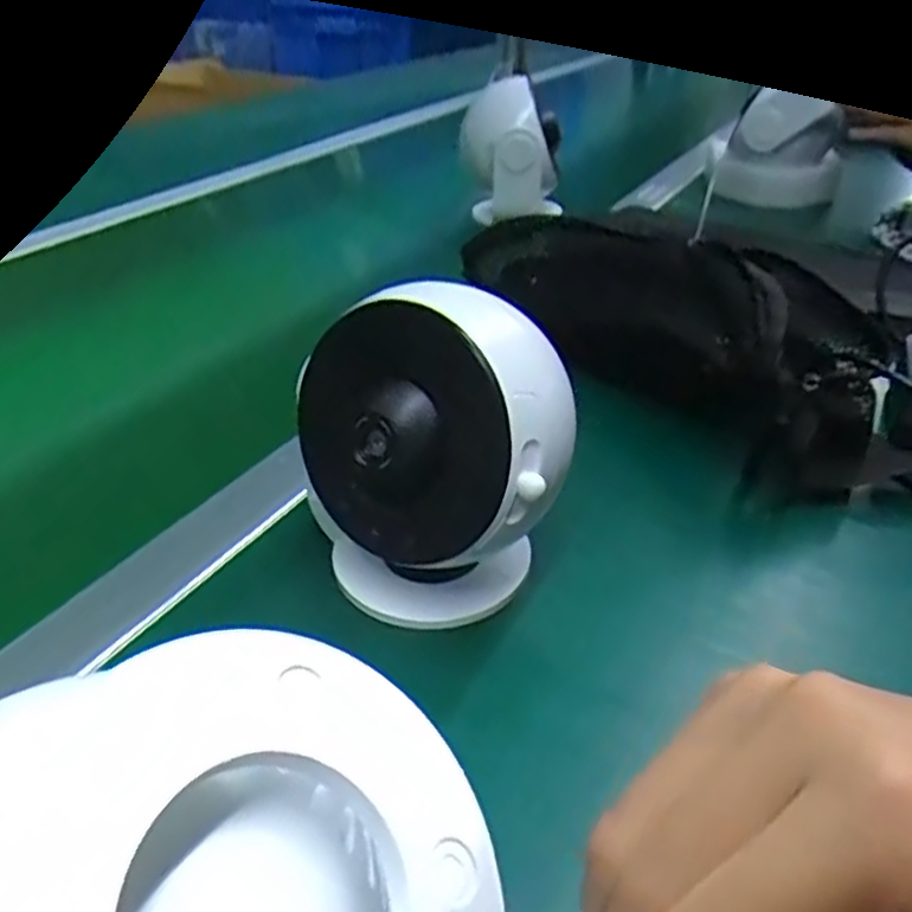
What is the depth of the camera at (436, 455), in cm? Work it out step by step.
Endpoints: (436, 279), (436, 630)
Real size ≈ 13.9 cm
Size in the image = 630 − 279 = 351 px
Focal length ≈ 780 px
Depth = focal length × real size ÷ size in the image = 780 × 13.9 ÷ 351 = 30.9 cm
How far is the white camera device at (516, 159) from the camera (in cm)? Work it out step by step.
Endpoints: (493, 80), (519, 217)
Real size ≈ 12.5 cm
Size in the image = √((519 − 493)² + (217 − 80)²) = 139 px
Depth = focal length × real size ÷ size in the image = 780 × 12.5 ÷ 139 = 70.1 cm
